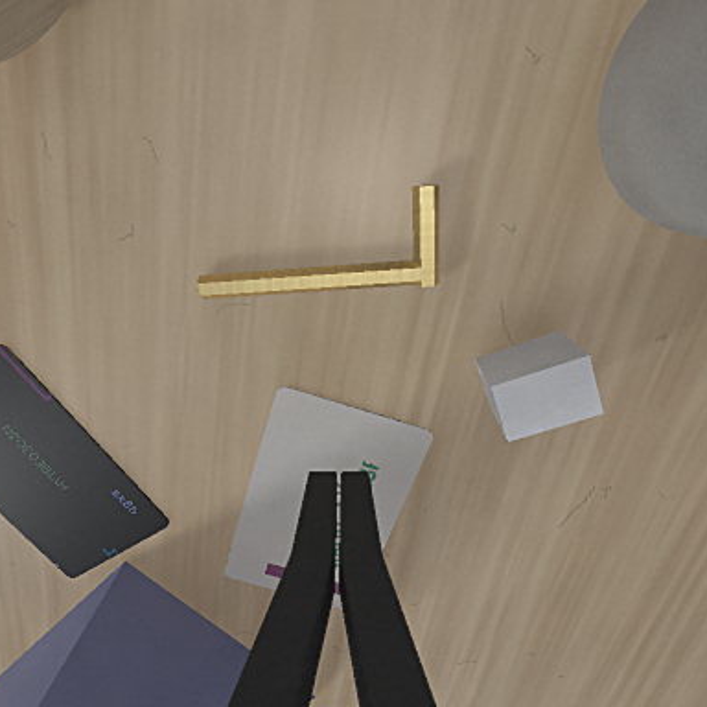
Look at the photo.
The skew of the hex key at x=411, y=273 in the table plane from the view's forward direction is 84°.
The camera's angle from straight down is 21°.
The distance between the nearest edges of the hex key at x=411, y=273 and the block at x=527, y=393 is 2.8 cm.
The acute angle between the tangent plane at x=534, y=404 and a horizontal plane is 0°.
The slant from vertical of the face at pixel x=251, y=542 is 90°.
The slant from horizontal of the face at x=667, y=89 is 90°.
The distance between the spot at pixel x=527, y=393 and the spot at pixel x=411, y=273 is 4.5 cm.
